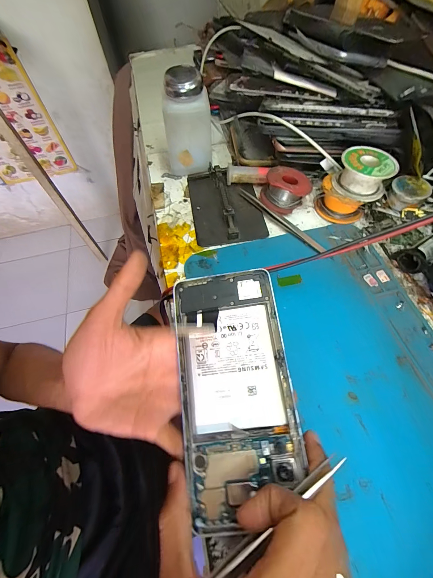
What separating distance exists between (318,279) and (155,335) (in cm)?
16.6

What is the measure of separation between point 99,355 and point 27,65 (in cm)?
144.1

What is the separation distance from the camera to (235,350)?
17.9cm

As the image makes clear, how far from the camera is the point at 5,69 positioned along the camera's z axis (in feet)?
3.306

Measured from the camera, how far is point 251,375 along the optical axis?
17.3cm

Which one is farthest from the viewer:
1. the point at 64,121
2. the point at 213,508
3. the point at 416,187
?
the point at 64,121

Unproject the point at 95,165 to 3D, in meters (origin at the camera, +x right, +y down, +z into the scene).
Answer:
(-0.642, -0.654, 1.381)

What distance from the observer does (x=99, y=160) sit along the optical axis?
4.474 ft

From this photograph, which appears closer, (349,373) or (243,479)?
(243,479)

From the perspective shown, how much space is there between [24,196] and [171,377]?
5.569 feet

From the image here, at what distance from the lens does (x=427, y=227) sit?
28.6 centimetres

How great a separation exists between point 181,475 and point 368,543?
0.124 meters

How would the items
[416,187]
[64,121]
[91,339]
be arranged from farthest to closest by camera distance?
[64,121] → [416,187] → [91,339]

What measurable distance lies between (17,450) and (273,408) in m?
0.385

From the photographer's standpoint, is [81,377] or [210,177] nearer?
[81,377]

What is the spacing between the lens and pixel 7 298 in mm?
1606

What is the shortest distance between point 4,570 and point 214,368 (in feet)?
1.094

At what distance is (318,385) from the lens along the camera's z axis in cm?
20.9

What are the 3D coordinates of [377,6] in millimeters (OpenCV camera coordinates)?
(204, -357, 330)

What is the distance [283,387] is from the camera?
0.169 metres

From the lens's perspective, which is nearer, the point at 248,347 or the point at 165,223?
the point at 248,347

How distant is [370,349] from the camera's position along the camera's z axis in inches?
8.72

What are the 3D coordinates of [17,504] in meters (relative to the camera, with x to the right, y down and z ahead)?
(-0.233, 0.252, 0.305)
